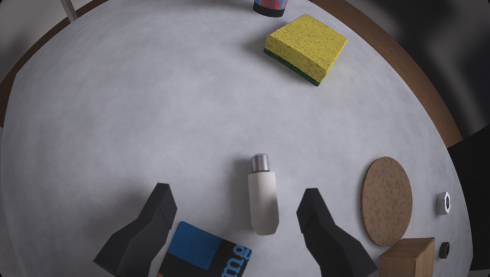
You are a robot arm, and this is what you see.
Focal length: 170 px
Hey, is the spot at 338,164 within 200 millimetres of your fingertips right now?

yes

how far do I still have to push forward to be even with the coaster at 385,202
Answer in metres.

about 0.008 metres

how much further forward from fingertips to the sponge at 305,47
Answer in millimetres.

about 115 millimetres

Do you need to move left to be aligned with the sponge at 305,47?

no

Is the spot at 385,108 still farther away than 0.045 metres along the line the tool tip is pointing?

yes

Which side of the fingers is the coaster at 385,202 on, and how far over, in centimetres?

14.3 centimetres to the right

